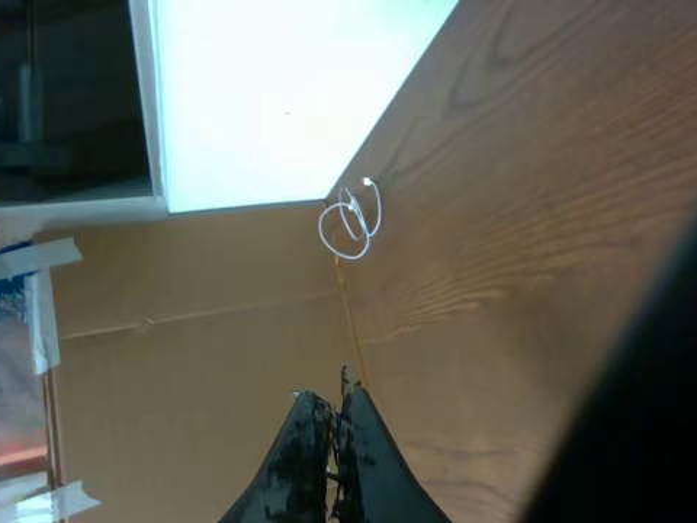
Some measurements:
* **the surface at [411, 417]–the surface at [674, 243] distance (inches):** 21.8
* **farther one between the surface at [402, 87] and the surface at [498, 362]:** surface at [402, 87]
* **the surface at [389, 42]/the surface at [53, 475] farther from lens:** surface at [53, 475]
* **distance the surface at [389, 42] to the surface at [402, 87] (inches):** 4.0
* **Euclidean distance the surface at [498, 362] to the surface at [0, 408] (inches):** 32.1
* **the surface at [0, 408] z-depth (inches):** 30.5
